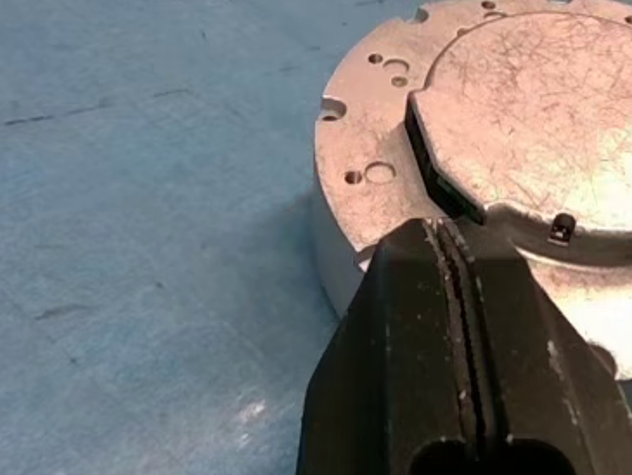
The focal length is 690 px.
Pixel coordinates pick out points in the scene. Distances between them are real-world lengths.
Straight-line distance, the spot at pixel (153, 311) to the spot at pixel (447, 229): 5.9 cm.
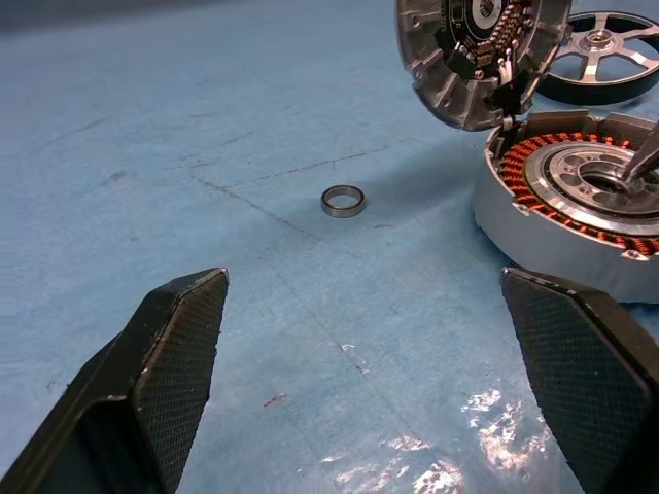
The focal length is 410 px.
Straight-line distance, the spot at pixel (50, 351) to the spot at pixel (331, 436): 10.1 cm.
